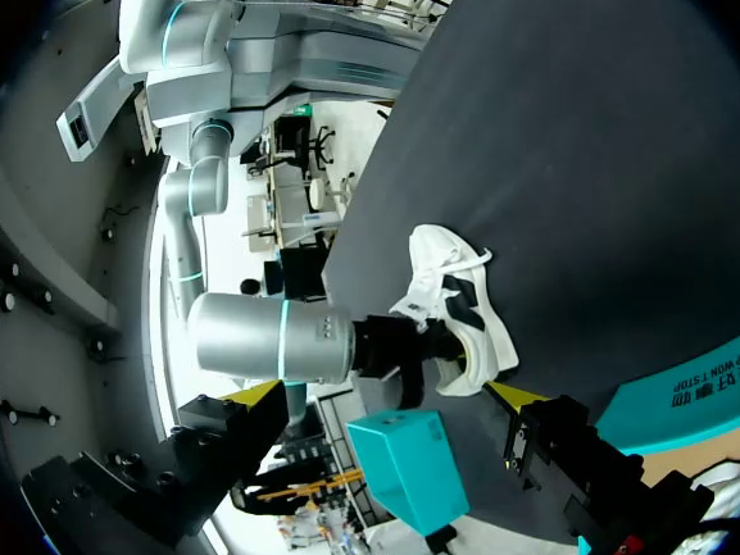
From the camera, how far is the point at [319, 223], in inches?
Roughly 128.7 inches.
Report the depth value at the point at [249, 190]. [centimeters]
Roughly 391.7 centimeters.
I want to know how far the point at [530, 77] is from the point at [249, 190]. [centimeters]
Roughly 441.7 centimeters.
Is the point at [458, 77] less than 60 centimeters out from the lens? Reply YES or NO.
YES.
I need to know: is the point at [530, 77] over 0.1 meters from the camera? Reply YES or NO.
YES.
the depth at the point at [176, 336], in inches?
Roughly 106.4 inches.
